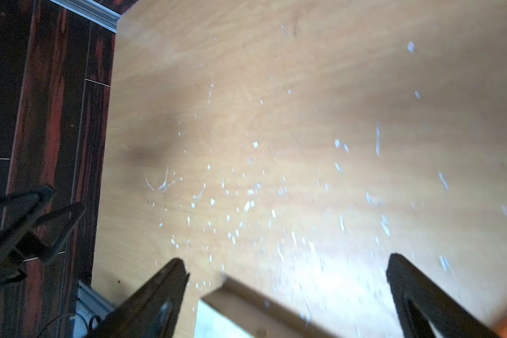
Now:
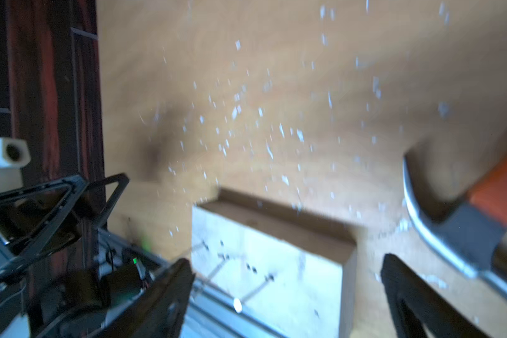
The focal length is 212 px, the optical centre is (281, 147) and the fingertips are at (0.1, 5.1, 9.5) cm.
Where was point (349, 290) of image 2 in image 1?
out of view
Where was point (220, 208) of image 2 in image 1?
[227, 306]
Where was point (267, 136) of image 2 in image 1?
[279, 238]
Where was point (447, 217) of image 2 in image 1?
out of view
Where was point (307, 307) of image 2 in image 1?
out of view
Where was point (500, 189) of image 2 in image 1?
out of view
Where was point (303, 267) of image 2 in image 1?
out of view
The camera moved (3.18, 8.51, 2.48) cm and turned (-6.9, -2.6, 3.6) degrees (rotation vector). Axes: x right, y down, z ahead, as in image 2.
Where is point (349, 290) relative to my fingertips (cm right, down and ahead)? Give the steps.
Match in image 1: out of view, so can't triangulate
Depth ≈ 18.1 cm
Right of the camera ≈ 5.8 cm
Down from the camera ≈ 11.4 cm
From the fingertips = (right, down, depth) − fingertips = (5.8, 11.4, 18.1) − (0.1, 5.1, 9.5) = (5.7, 6.3, 8.6) cm
Between the fingers? no
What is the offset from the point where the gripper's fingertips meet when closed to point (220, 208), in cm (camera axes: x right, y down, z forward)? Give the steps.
Match in image 1: (227, 306)
Lens distortion: small, but non-square pixels can throw off triangulation
Depth ≈ 26.5 cm
Right of the camera ≈ -7.6 cm
Down from the camera ≈ 7.2 cm
From the fingertips = (right, down, depth) − fingertips = (-7.6, 7.2, 26.5) − (0.1, 5.1, 9.5) = (-7.7, 2.1, 17.0) cm
Between the fingers? no
